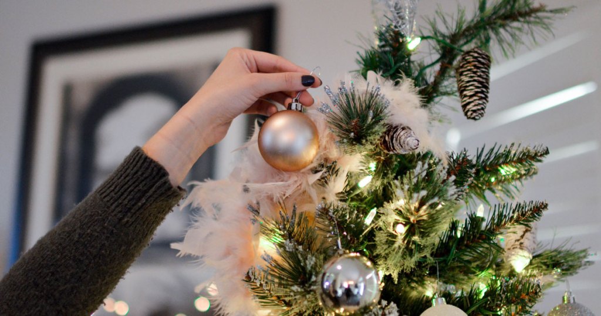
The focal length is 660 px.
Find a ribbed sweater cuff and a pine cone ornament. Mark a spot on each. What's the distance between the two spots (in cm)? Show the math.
Ribbed sweater cuff: at (138, 185), depth ≈ 64.7 cm
Pine cone ornament: at (474, 82), depth ≈ 71.7 cm
Difference in the image plane ≈ 36.4 cm
Depth difference = 71.7 - 64.7 = 7.0 cm
Distance = sqrt(difference in the image plane^2 + depth difference^2) = sqrt(36.4^2 + 7.0^2) = 37.1 cm
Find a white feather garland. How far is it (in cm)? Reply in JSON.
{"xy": [233, 215], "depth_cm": 70.4}
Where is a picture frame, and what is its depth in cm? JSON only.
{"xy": [119, 108], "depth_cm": 144.5}
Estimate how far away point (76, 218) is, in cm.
64.3
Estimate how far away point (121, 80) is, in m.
1.461
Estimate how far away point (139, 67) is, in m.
1.450
